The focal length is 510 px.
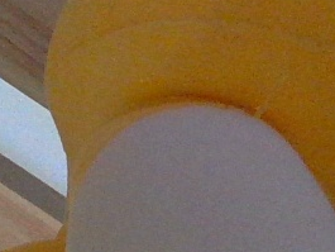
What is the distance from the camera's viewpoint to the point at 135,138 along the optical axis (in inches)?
3.72

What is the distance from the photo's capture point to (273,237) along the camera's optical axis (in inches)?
2.91

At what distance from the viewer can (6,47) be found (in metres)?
0.223

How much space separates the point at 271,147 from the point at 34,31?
0.532 feet

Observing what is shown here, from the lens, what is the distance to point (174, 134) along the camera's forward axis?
0.301 ft

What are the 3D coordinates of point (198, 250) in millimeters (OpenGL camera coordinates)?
(4, -18, -73)

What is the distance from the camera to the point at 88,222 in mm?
87

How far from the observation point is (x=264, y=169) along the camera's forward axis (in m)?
0.085

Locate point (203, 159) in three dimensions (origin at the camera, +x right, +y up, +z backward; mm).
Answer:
(6, -6, -86)

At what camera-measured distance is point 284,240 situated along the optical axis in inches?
2.92

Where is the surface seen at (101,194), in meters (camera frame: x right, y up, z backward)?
(-0.012, -0.012, -0.090)

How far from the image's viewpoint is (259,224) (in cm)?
7.6

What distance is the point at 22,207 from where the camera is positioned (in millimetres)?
475
